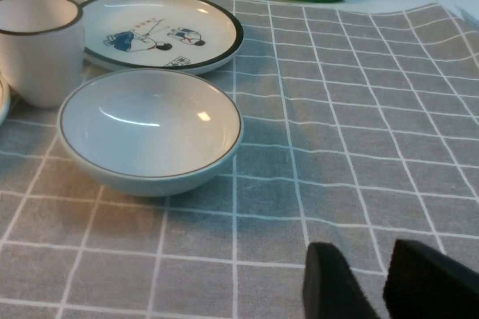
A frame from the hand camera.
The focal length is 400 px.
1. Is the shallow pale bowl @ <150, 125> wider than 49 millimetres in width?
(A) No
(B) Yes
(B) Yes
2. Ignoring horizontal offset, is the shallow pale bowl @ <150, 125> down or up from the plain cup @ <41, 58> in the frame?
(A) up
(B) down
(B) down
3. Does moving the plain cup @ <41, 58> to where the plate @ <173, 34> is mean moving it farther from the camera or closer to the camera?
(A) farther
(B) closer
(A) farther
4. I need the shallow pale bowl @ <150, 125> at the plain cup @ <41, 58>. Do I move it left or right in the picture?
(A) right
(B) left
(B) left
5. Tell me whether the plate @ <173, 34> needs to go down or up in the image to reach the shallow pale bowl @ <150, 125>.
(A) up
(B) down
(B) down
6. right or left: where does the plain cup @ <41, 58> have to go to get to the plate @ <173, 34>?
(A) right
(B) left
(A) right
